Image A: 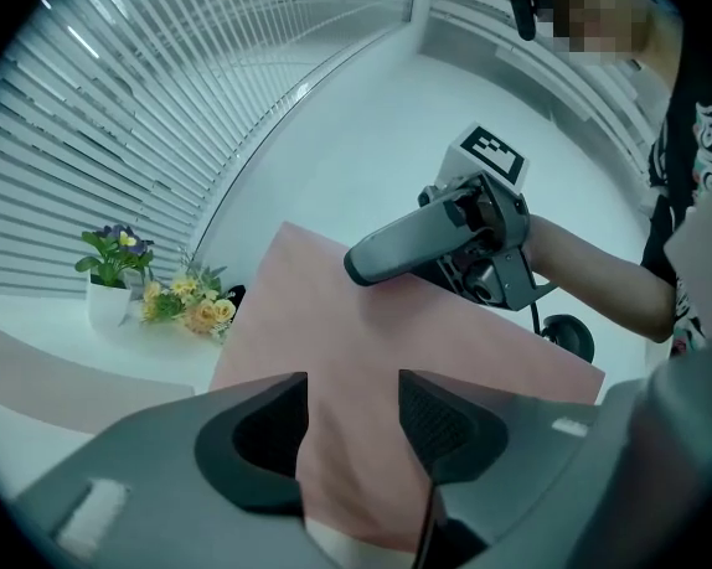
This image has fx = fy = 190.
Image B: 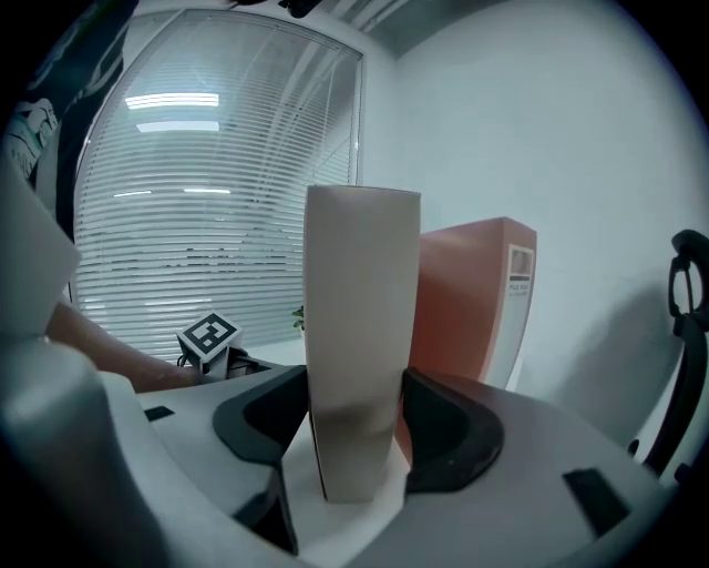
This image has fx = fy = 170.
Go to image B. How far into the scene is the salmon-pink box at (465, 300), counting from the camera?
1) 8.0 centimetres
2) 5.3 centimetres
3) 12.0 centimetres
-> 3)
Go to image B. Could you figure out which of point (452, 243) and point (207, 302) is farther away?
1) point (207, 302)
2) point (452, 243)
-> 1)
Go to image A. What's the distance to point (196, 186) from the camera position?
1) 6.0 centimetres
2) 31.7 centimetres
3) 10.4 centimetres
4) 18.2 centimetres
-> 2)
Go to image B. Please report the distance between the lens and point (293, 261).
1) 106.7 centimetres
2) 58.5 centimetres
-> 2)
